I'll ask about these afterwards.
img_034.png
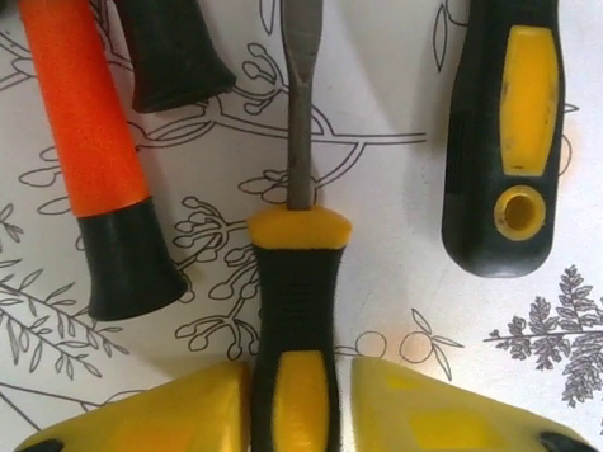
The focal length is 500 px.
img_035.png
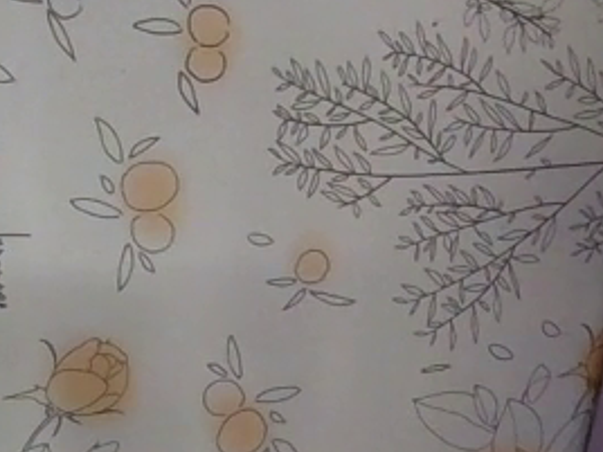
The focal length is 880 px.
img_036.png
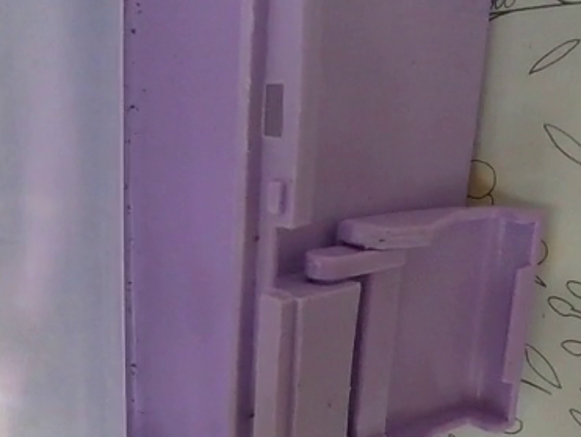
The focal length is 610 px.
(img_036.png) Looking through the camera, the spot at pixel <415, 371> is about 121 millimeters away.
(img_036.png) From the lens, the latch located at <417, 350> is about 120 millimeters away.
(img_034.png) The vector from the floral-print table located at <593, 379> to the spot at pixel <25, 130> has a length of 119 millimeters.
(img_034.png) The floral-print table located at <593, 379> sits 104 millimeters from the camera.
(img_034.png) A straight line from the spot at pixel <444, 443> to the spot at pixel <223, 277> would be 45 millimeters long.
